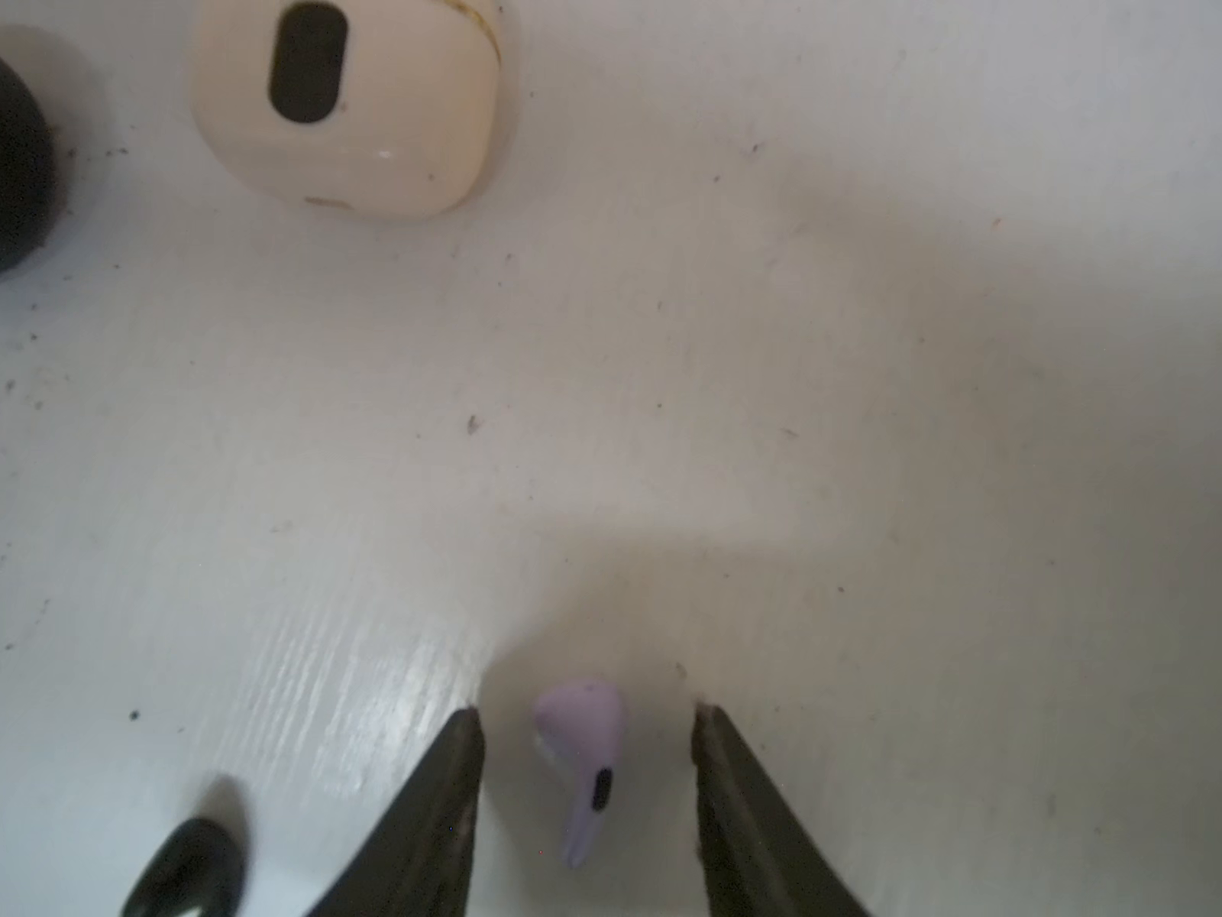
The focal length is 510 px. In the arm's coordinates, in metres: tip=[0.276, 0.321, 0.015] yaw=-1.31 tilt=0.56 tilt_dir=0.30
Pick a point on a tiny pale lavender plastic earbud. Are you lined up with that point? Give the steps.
Tiny pale lavender plastic earbud: at (580, 711)
Spot straight below the gripper: (580, 737)
Offset right in the picture: about 0.000 m
Offset up in the picture: about 0.004 m
Picture right, in the arm's axes = (cos(yaw), sin(yaw)) = (cos(-1.31), sin(-1.31)) = (0.258, -0.966)
Picture up, in the arm's axes = (-sin(yaw), cos(yaw)) = (0.966, 0.258)
Move = offset right * picture right + offset up * picture up = 0.000 * (0.258, -0.966) + 0.004 * (0.966, 0.258) = (0.004, 0.001) m
Target = tip + move = (0.276, 0.321) + (0.004, 0.001) = (0.280, 0.322) m
Length of the move = sqrt(0.004^2 + 0.001^2) = 0.004 m
Lined up (within 0.02 m)? 0.004 < 0.02, so yes
